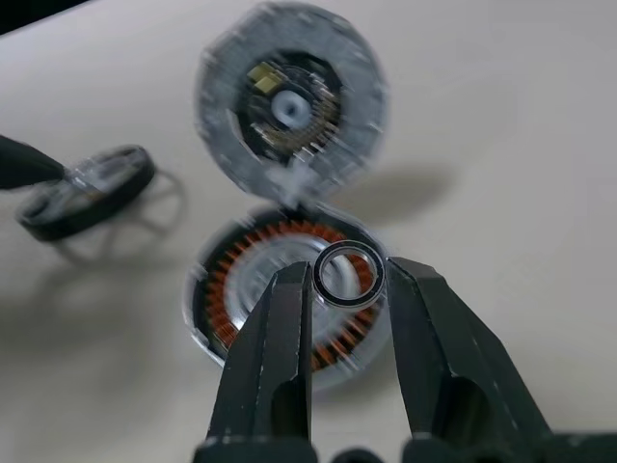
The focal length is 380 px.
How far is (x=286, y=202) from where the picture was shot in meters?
0.193

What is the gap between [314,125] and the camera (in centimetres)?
18.8

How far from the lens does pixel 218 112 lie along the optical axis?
18.3 centimetres

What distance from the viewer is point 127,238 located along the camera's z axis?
239 mm

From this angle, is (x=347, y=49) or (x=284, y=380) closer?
(x=284, y=380)

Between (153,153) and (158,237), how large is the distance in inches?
3.27

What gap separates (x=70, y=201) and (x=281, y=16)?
0.147 meters

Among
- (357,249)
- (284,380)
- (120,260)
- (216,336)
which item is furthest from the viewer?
(120,260)

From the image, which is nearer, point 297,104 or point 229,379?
point 229,379

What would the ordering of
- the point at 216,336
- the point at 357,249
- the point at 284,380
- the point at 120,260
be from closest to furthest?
1. the point at 284,380
2. the point at 357,249
3. the point at 216,336
4. the point at 120,260

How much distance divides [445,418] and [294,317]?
0.105 ft

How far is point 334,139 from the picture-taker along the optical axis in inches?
7.39

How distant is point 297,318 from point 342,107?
0.136 meters

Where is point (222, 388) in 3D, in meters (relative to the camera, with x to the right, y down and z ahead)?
(-0.013, 0.025, 0.062)

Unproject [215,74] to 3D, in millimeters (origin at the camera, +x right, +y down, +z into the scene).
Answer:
(-41, -72, 176)

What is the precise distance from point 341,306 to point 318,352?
5.7 cm

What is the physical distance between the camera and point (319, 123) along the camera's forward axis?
187 millimetres

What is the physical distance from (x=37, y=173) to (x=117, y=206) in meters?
0.041

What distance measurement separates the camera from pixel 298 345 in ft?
0.222

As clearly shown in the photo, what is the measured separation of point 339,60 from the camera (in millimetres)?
177

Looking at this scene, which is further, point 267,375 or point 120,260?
point 120,260

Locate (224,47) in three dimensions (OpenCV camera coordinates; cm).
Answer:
(-3.6, -8.3, 17.3)

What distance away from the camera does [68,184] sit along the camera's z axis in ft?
0.744
